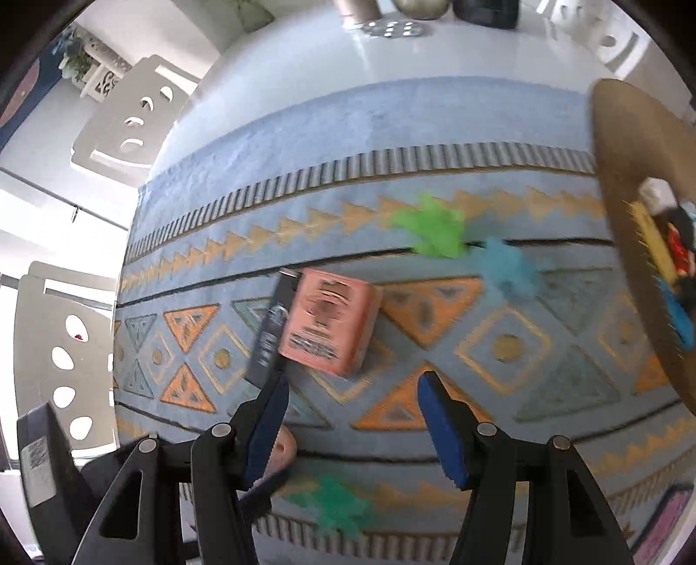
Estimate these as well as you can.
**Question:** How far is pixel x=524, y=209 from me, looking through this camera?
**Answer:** 5.6 inches

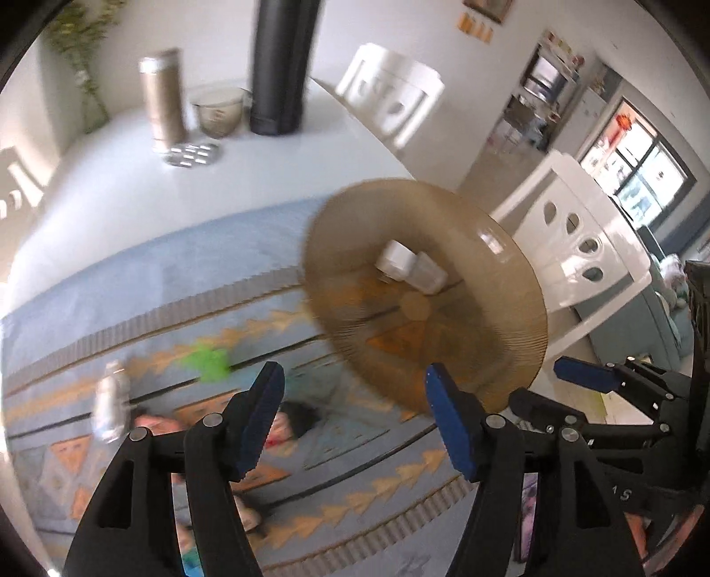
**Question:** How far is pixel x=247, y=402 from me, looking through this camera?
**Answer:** 3.3 inches

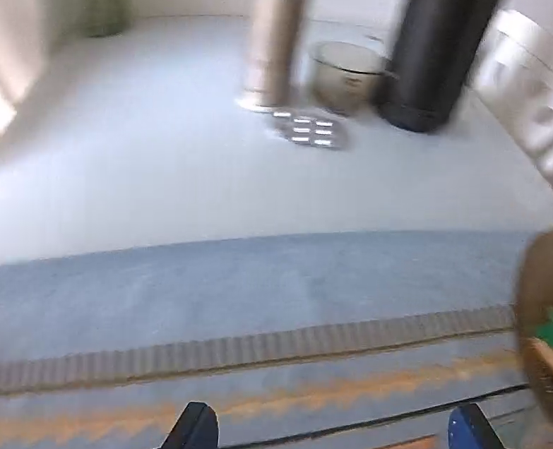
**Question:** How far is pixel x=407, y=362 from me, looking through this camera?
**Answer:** 12.6 inches

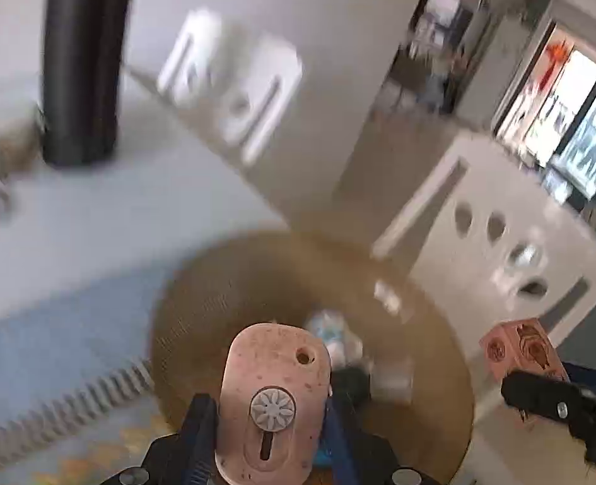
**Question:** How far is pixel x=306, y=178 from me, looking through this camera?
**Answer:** 66.4 inches

